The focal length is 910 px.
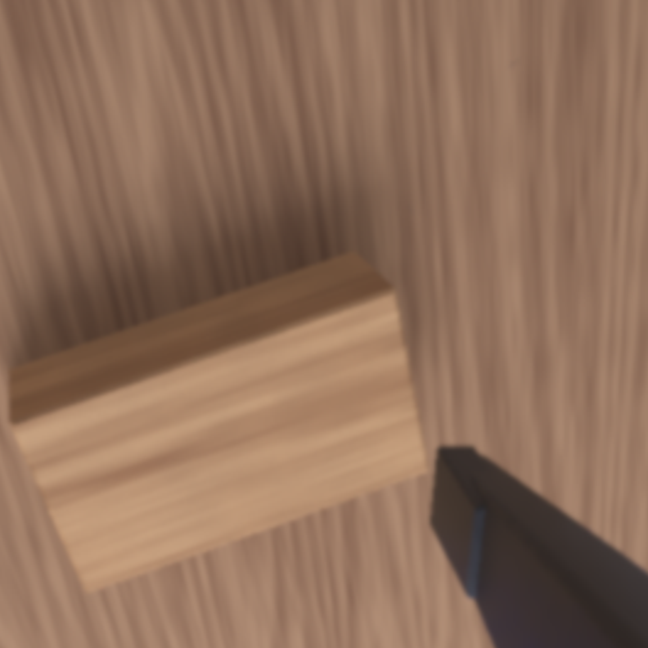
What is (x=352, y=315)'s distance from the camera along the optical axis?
247mm

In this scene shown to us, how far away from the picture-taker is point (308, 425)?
0.842 feet

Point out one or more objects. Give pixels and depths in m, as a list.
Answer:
- block [219,418]: 0.247 m

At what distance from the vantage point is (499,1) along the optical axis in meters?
0.264

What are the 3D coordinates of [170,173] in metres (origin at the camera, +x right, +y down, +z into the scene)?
(-0.043, -0.042, 0.252)

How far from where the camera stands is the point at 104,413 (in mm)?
235

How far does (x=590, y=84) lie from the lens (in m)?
0.283

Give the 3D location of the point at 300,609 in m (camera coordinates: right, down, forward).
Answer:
(-0.009, 0.105, 0.327)

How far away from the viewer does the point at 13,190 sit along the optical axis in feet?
0.785

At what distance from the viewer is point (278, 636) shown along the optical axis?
329 millimetres

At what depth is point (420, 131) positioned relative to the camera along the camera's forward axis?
0.271m
